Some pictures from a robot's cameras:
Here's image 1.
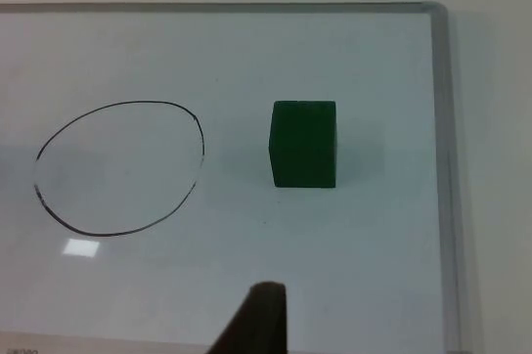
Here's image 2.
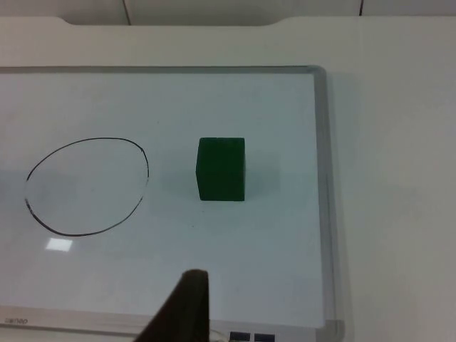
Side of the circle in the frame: left.
